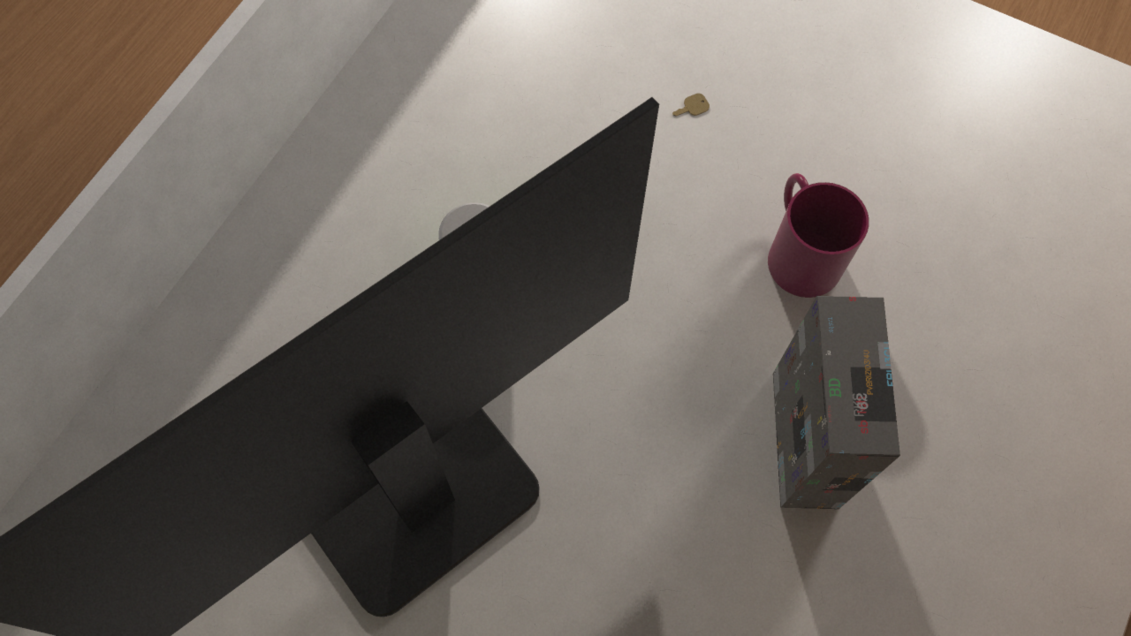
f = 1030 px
Query: Please report the distance between the lens and the mug near (820, 228). Round it. Spell it out.
Result: One hundred twenty centimetres
Query: distance pixel (472, 539) and the mug near (820, 228)
Round it. Spell it out.
Result: Fifty-three centimetres
Query: Give the range difference of pixel (986, 355) relative to the box near (835, 404). Round it. Spell it out.
Result: Twenty-five centimetres
Query: How far is the monitor near (342, 405) away from the box near (835, 404)? Round it. Spell it out.
Result: Forty-three centimetres
Query: What depth would a depth sensor at the camera report for the key near (694, 105)? Round it. Spell it out.
Result: One hundred twenty-eight centimetres
Query: Check whether pixel (343, 289) lies at a greater depth than the monitor near (342, 405).
Result: Yep
Query: What distance separates pixel (472, 539) from the camera? Round it. Spell it out.
Result: One hundred six centimetres
Query: Compute the depth of pixel (790, 323) in camera coordinates. Round it. Spell it out.
Result: One hundred seventeen centimetres
